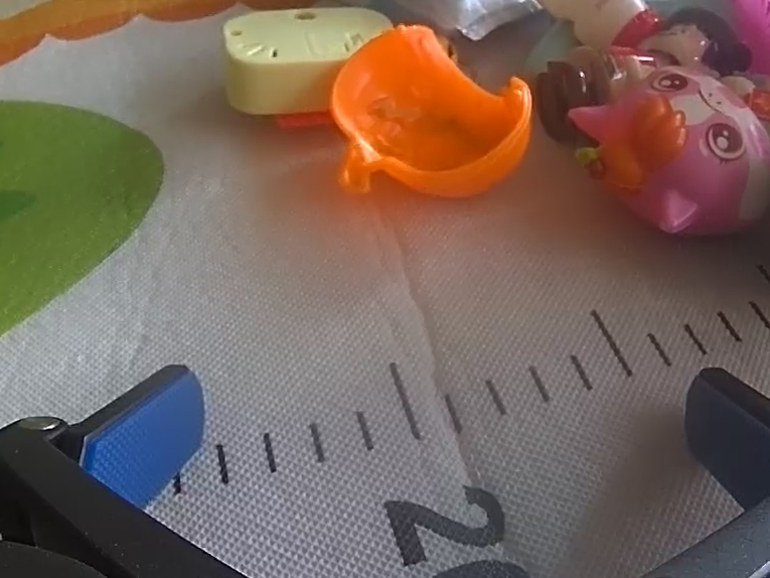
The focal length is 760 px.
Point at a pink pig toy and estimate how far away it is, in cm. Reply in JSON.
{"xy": [682, 148], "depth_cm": 17.4}
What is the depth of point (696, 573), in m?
0.07
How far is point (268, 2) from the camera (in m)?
0.30
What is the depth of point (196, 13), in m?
0.29
